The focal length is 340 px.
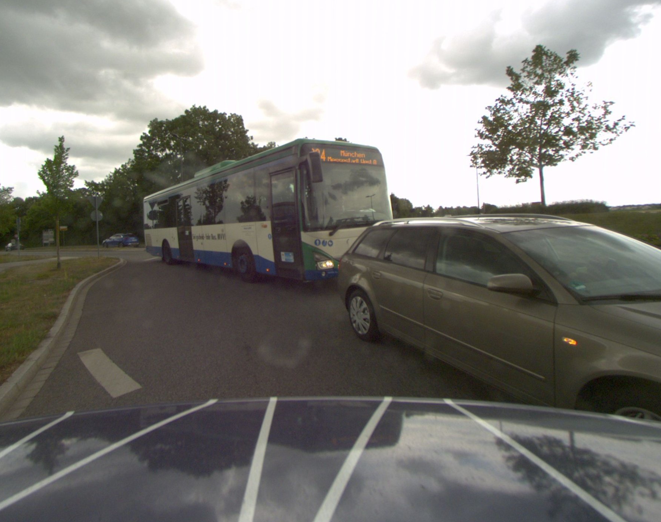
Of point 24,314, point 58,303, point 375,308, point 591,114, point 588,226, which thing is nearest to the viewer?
point 375,308

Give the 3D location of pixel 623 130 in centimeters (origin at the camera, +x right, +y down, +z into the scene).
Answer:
(1087, -503, 1459)

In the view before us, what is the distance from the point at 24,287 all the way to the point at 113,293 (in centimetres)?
373

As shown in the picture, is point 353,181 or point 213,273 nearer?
point 353,181

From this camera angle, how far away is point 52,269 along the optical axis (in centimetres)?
1300

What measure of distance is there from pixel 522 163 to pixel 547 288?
16.5 meters

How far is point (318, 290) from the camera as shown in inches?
304

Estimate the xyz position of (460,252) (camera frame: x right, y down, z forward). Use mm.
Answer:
(1027, -82, 3041)

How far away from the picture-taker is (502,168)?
19.8 meters

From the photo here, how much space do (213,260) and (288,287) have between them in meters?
2.62

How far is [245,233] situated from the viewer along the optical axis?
766 cm

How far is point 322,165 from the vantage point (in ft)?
21.0

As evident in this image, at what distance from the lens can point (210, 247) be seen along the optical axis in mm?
9171

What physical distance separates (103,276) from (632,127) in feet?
65.7

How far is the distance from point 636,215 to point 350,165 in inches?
536

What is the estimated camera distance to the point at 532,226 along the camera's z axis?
1345 cm

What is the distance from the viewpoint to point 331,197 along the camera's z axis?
8581mm

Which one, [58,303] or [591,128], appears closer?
[58,303]

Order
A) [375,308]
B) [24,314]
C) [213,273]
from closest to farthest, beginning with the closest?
[375,308], [24,314], [213,273]

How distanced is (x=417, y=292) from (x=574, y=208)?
1532 cm

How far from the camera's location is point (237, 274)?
8.47 m

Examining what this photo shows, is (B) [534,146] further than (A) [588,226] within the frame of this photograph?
Yes

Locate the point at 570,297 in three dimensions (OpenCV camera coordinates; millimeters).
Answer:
(1688, 244, 2835)
